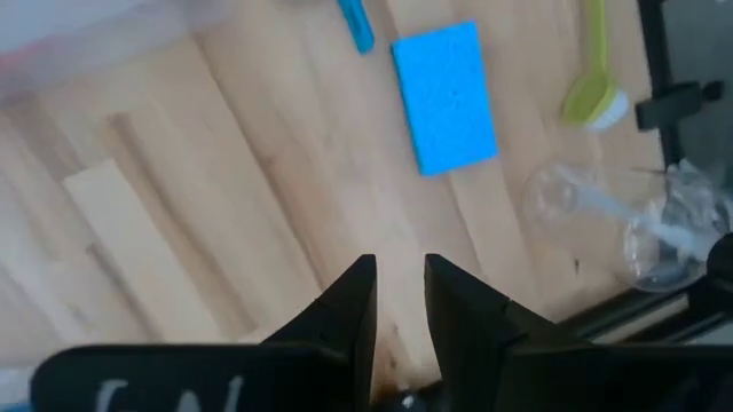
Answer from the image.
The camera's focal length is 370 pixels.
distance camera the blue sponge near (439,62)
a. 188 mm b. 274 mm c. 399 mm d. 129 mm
b
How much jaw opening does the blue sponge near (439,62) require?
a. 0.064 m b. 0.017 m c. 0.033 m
a
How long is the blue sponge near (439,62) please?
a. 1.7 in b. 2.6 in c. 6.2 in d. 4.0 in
d
